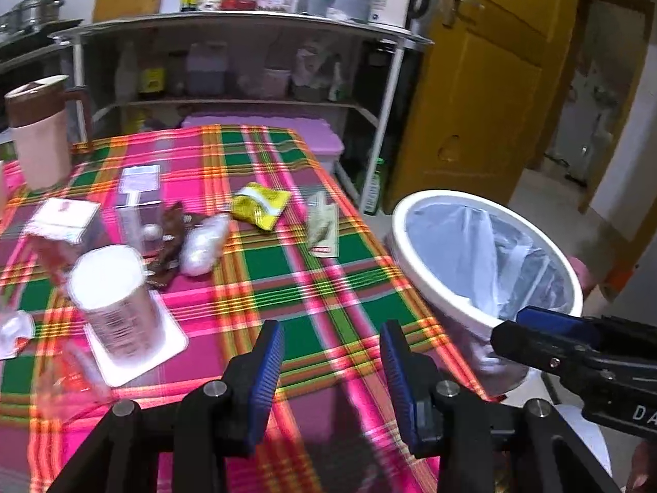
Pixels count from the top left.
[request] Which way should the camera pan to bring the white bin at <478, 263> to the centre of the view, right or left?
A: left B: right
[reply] B
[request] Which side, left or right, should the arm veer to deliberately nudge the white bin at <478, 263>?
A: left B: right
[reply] B
